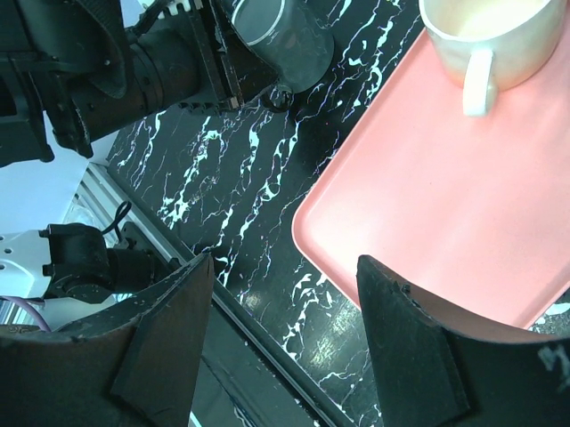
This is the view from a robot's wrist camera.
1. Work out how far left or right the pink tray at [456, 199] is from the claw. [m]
right 0.146
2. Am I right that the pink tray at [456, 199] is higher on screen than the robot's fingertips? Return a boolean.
true
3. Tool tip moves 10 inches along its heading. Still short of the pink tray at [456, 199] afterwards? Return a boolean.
false
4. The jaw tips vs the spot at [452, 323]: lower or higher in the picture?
higher
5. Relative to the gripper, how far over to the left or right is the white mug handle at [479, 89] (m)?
right 0.129
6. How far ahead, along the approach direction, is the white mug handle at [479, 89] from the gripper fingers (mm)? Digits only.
130
